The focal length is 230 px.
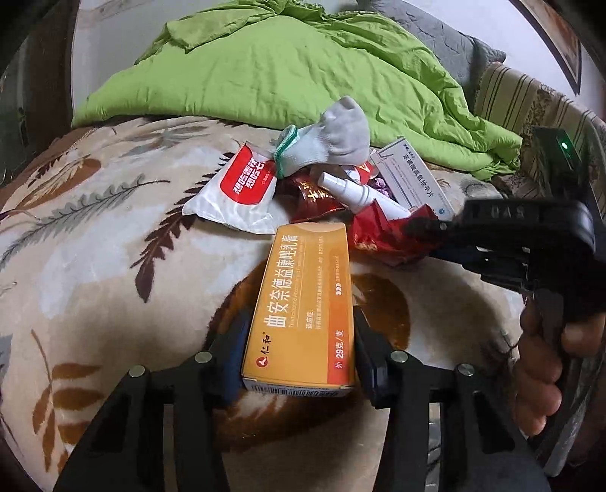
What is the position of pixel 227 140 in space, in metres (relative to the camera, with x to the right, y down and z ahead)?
(-0.097, -0.147, 0.270)

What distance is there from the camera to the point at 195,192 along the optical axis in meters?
0.19

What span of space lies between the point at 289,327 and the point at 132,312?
89 mm

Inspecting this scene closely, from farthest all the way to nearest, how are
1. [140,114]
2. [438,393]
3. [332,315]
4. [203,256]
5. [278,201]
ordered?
[140,114] → [278,201] → [203,256] → [332,315] → [438,393]

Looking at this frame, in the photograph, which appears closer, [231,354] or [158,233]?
[231,354]

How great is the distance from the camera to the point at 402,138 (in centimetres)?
22.5

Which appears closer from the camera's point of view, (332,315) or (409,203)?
(332,315)

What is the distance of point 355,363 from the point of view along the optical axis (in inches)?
3.38

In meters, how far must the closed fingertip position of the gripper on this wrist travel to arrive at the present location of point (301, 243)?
0.04

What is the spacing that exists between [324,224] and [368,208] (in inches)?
2.42

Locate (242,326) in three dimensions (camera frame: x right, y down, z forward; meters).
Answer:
(-0.026, 0.033, 0.096)

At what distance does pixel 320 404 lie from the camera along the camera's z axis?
0.09m

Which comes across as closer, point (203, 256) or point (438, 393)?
point (438, 393)

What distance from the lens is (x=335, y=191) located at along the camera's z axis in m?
0.19

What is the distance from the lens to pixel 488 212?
0.09 meters

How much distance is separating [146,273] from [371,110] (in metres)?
0.53

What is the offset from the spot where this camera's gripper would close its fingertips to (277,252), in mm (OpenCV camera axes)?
(-13, -34, 1)

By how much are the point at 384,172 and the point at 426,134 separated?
0.43 m

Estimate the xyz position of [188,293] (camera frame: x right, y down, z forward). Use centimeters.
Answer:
(-6.5, 2.4, 12.2)

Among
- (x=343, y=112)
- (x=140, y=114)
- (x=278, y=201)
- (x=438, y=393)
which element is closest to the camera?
(x=438, y=393)

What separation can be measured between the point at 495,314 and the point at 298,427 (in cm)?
19.1

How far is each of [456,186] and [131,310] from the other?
1.754 feet

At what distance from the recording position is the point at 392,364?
0.07 metres

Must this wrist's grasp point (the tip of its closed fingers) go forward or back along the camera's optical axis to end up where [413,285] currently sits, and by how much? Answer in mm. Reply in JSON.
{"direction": "forward", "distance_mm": 34}

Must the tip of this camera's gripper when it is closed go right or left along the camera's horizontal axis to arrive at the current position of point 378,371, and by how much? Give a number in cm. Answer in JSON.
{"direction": "right", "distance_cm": 2.7}

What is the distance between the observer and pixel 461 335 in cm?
13.2

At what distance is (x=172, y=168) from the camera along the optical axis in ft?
0.66
